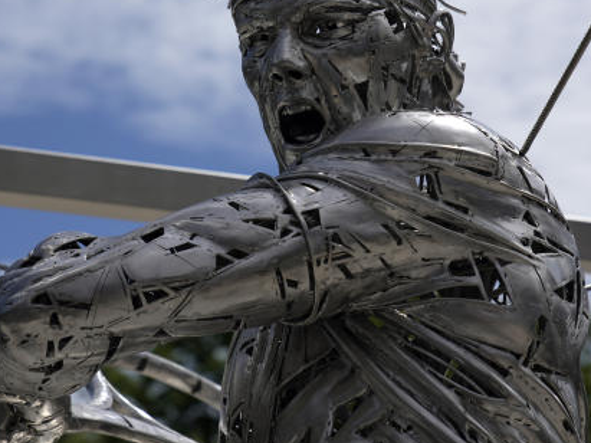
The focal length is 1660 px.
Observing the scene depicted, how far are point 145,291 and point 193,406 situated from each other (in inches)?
750

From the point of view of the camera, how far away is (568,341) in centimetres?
242

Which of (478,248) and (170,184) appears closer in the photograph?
(478,248)

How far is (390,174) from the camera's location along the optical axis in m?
2.27

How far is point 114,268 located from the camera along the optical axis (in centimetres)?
209

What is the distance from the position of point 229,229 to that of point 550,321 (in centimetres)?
53

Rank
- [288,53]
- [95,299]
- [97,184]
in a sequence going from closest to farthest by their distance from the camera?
[95,299], [288,53], [97,184]

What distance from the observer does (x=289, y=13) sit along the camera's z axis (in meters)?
2.50

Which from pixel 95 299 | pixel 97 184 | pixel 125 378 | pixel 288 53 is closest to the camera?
pixel 95 299

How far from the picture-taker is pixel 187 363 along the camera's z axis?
20.7m

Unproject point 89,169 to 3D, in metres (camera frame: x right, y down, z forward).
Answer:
(-0.50, -0.13, 4.07)

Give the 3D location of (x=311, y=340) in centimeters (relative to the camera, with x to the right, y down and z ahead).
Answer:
(2, 17, 239)

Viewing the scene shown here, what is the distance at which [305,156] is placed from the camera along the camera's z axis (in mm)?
2388

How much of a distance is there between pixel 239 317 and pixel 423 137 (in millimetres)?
392

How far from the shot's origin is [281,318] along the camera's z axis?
2221mm

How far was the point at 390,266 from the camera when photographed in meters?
2.24

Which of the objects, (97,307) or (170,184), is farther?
(170,184)

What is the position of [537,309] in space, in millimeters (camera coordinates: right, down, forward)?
(342, 125, 2361)

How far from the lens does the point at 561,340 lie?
240 cm

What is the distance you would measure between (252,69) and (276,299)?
509 mm

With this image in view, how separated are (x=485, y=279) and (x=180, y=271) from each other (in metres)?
0.47

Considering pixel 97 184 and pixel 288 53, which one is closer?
pixel 288 53

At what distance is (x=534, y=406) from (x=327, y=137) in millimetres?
514
